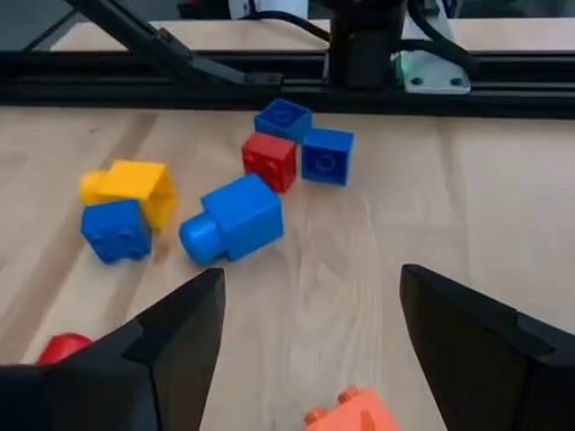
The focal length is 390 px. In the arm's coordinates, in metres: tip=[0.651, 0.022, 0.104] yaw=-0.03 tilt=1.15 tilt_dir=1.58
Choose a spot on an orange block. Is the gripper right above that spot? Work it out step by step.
Orange block: pixel (358, 411)
Going straight down, the gripper lands at: (313, 407)
Gap right in the picture ≈ 0.016 m
Gap up in the picture ≈ -0.012 m
Picture right, in the arm's axes = (cos(yaw), sin(yaw)) = (cos(-0.03), sin(-0.03)) = (1.000, -0.030)
Picture up, in the arm's axes = (-sin(yaw), cos(yaw)) = (0.030, 1.000)
Move = gap right × picture right + gap up × picture up = 0.016 × (1.000, -0.030) + (-0.012) × (0.030, 1.000) = (0.016, -0.012) m
Target = tip + move = (0.651, 0.022) + (0.016, -0.012) = (0.667, 0.010) m
Length of the move = √(0.016² + (-0.012)²) = 0.02000 m
Lined up (within 0.02 m)? 0.02000 ≥ 0.02, so no
